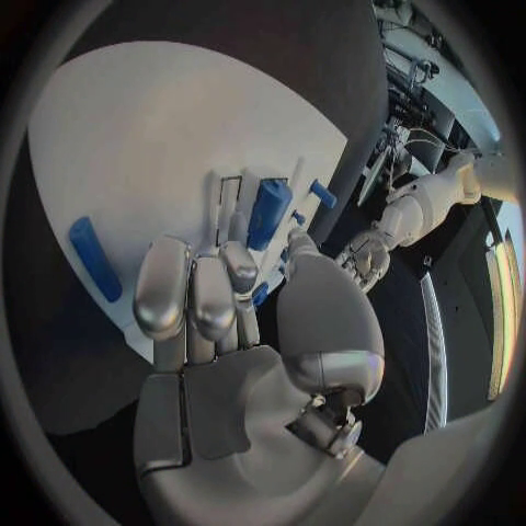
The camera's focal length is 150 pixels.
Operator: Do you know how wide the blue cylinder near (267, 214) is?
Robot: ~1.1 in
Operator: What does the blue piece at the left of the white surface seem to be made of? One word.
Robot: Plastic
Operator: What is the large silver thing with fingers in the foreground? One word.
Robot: Hand
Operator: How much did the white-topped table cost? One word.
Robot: Unknown
